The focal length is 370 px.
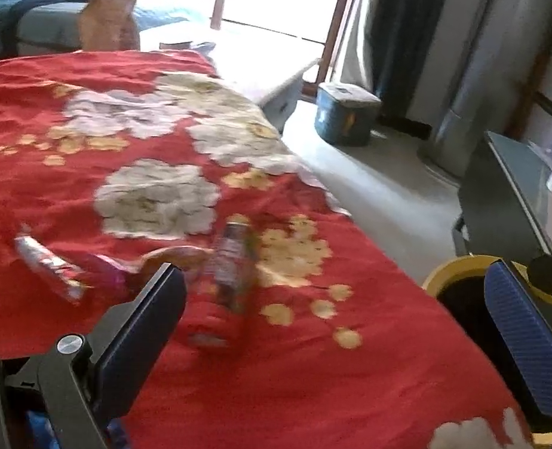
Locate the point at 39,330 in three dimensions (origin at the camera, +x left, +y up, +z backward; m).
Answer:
(0.151, -0.072, -0.191)

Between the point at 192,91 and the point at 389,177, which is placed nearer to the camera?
the point at 192,91

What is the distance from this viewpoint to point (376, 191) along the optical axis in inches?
59.68

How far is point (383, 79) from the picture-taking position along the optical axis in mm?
1781

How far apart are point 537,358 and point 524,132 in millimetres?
1934

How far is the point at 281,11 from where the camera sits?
207.8 cm

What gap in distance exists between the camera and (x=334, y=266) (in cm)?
28.8

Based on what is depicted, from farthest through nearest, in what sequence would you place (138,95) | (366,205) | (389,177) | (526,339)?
(389,177), (366,205), (138,95), (526,339)

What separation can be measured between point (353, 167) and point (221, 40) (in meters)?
0.816

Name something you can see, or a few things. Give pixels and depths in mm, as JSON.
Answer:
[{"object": "crumpled silver-and-pink wrapper", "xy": [54, 266], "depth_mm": 213}, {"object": "red floral cloth", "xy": [33, 159], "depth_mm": 303}, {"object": "small bottle", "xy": [227, 284], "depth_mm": 226}]

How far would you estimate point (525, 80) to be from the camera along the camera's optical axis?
1406 mm

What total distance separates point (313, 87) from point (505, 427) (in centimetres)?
227.4

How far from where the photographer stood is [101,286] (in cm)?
22.4

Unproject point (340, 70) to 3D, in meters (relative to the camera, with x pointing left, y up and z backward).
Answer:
(-0.347, 0.854, -1.905)

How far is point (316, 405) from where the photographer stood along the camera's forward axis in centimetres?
19.4

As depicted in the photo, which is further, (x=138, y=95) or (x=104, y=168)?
(x=138, y=95)

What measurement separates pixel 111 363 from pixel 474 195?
50.77 inches

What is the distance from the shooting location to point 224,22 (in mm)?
2208
